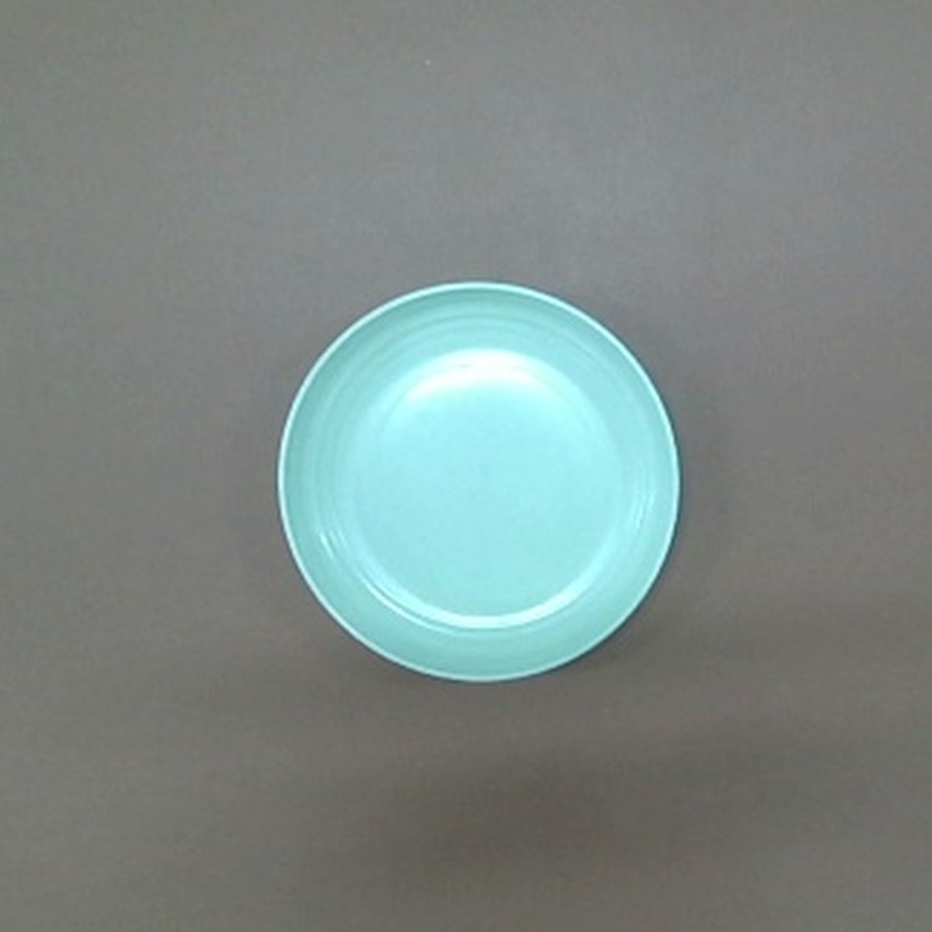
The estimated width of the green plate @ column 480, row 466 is 19.6cm.
